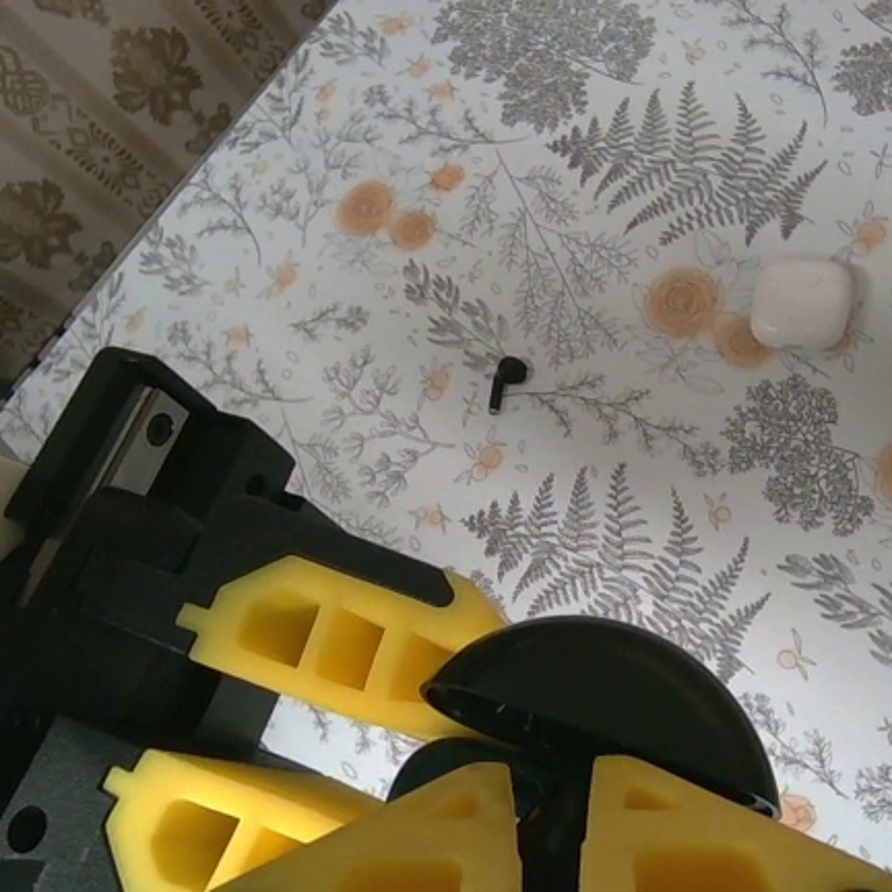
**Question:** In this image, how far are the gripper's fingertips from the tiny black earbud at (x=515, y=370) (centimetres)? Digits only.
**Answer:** 35.9

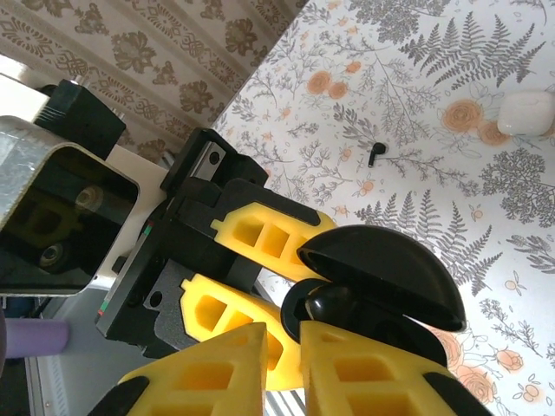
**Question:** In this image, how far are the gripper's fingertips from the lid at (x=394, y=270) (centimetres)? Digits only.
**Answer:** 3.5

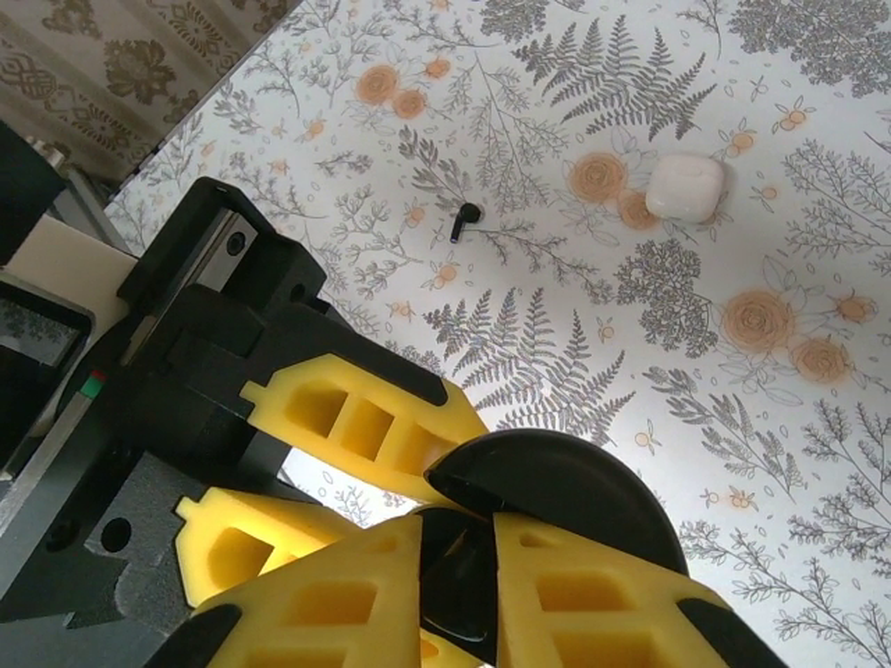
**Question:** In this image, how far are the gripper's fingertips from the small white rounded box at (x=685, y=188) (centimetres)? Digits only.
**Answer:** 33.2

